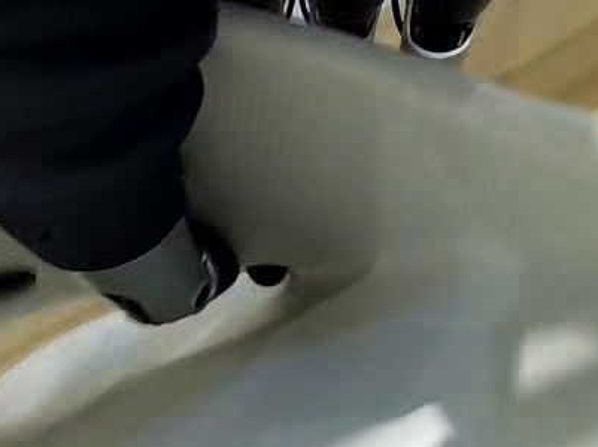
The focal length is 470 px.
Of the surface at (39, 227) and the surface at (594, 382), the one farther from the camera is the surface at (594, 382).
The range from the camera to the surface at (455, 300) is 11.5 cm.
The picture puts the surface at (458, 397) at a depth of 10.1 cm.
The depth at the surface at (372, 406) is 10.4 cm.
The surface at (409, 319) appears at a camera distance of 11.6 cm.
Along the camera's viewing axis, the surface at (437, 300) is 11.5 cm out.
